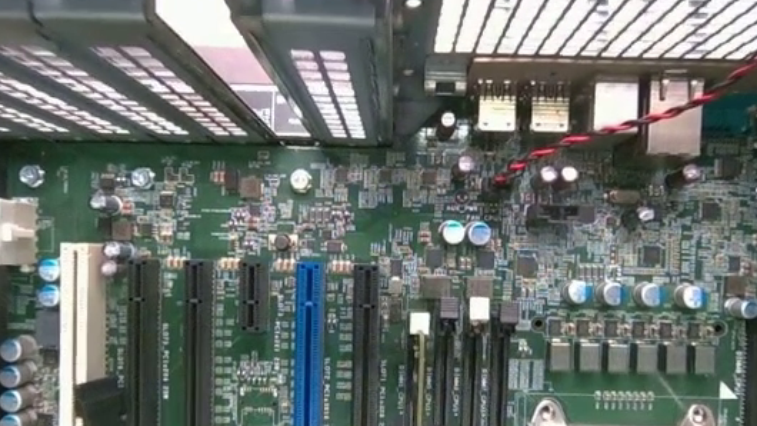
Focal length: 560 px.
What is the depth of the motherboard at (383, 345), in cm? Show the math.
Physical size ≈ 27.3 cm
Endpoints: (10, 364), (747, 327)
Size in pixels = sqrt((747 - 10)^2 + (364 - 327)^2) = 738 px
Depth = focal length * physical size / size in pixels = 560 * 27.3 / 738 = 20.7 cm
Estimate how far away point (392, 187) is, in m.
0.207
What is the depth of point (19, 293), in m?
0.210
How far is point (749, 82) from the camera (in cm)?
18.1
